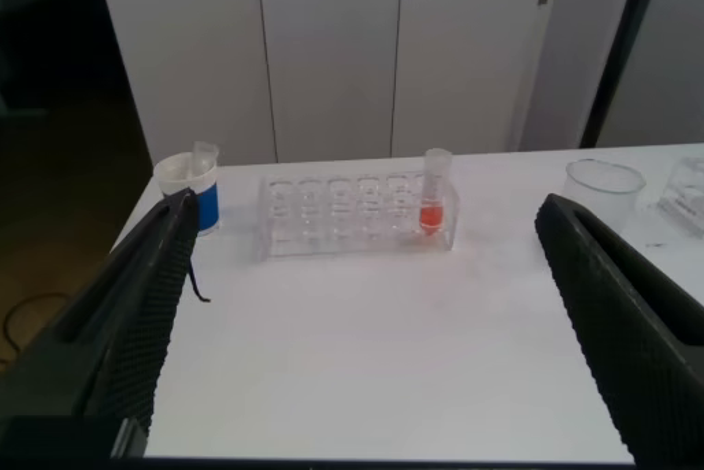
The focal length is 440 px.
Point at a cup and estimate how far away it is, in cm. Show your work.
Location: (186, 169)
Edge pixels: (180, 153), (217, 224)
Size in the image = √((217 − 180)² + (224 − 153)²) = 80 px
Physical size ≈ 10.4 cm
Depth = focal length × physical size / size in the image = 440 × 10.4 / 80 = 57.2 cm
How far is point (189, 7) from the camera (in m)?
1.16
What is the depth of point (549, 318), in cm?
45.8
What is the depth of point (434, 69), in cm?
127.8
